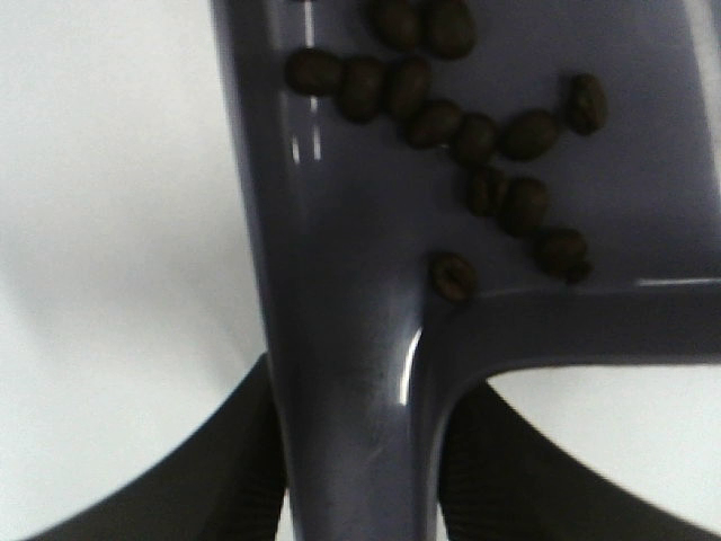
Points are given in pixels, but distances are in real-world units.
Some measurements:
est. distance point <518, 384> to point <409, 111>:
7.7 cm
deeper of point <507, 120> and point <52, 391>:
point <52, 391>
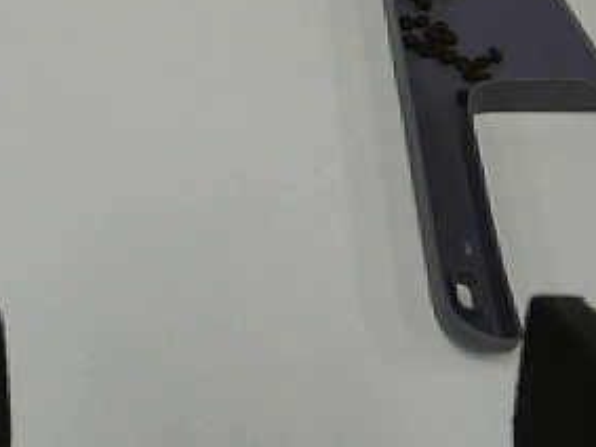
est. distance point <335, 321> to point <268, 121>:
11.9 cm
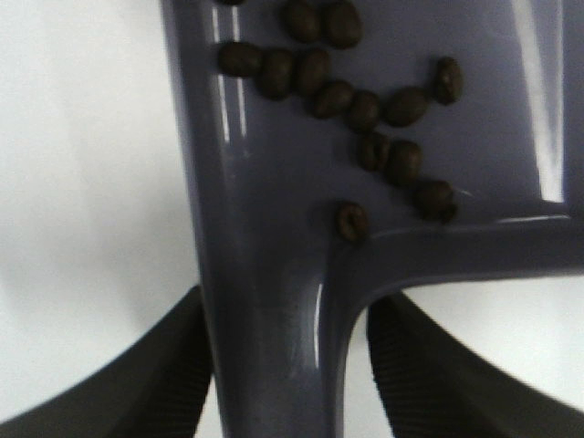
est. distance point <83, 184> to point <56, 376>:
7.8 cm
